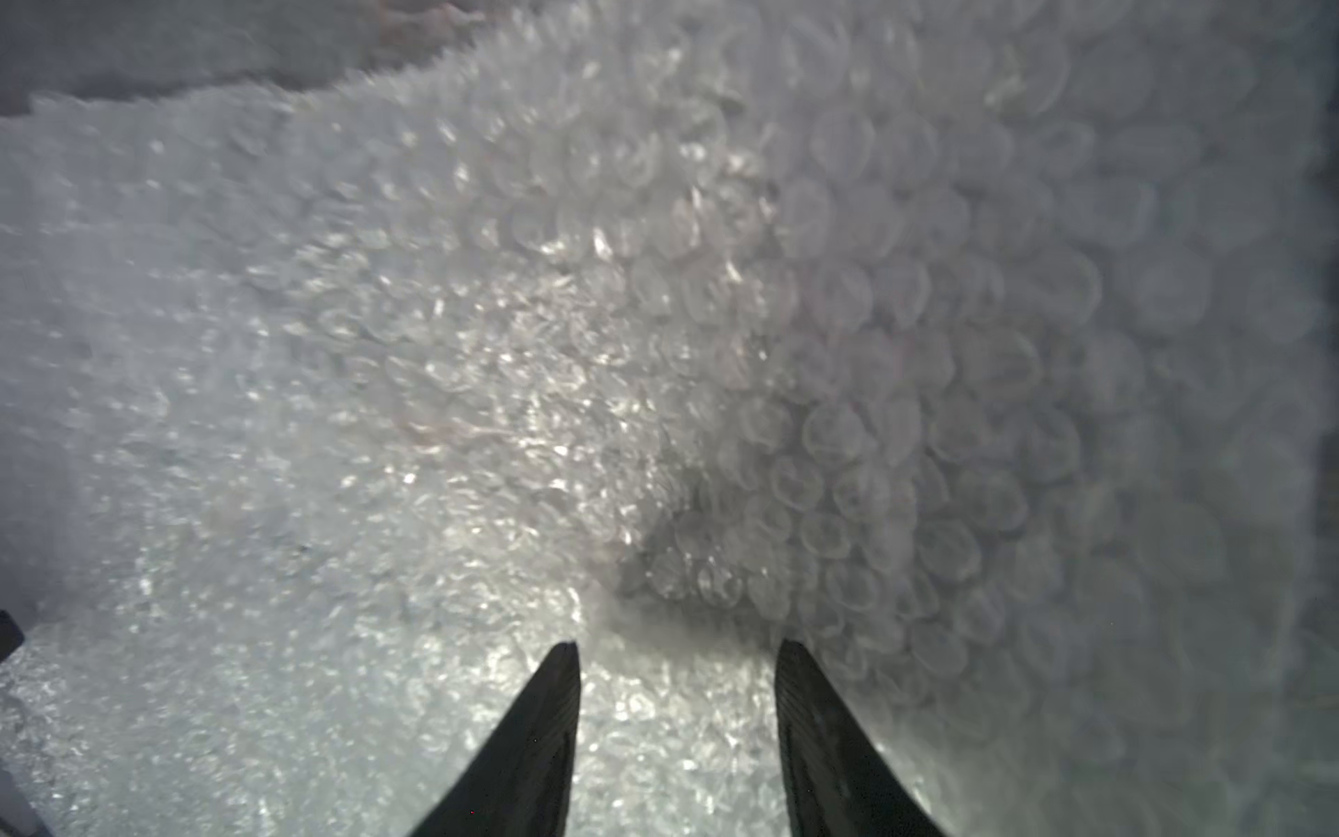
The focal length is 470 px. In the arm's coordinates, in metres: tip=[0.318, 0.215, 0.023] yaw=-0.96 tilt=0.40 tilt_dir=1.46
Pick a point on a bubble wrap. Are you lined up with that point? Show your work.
Bubble wrap: pixel (681, 333)
Where the gripper would land: (693, 631)
Error right in the picture: about -0.003 m
Error up in the picture: about 0.063 m
Picture right, in the arm's axes = (cos(yaw), sin(yaw)) = (cos(-0.96), sin(-0.96)) = (0.574, -0.819)
Picture up, in the arm's axes = (-sin(yaw), cos(yaw)) = (0.819, 0.574)
Move = error right * picture right + error up * picture up = -0.003 * (0.574, -0.819) + 0.063 * (0.819, 0.574) = (0.050, 0.039) m
Goal = tip + move = (0.318, 0.215) + (0.050, 0.039) = (0.368, 0.254) m
Length of the move = sqrt(0.050^2 + 0.039^2) = 0.063 m
Lined up (within 0.02 m)? 0.063 >= 0.02, so no
